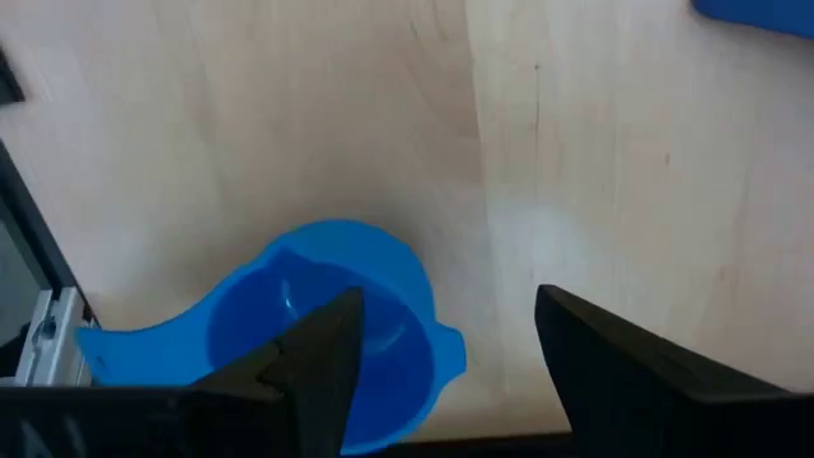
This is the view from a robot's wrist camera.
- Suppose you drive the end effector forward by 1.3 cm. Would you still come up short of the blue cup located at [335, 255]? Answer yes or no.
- yes
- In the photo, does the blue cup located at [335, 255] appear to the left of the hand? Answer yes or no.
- yes
